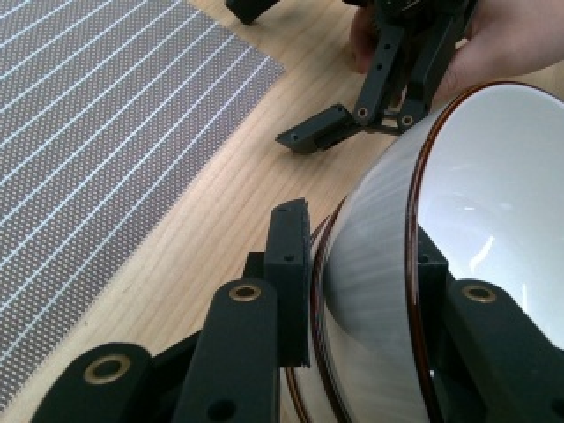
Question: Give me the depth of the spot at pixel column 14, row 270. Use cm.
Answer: 16.4 centimetres.

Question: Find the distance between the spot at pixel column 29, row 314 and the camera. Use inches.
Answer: 6.3 inches.

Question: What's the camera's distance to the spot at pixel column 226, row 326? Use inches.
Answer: 2.5 inches.

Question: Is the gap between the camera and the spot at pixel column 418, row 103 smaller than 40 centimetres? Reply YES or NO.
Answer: YES.

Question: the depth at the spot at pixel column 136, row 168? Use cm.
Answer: 19.2 centimetres.

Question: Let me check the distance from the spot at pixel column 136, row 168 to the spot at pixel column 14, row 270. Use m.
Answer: 0.066 metres.

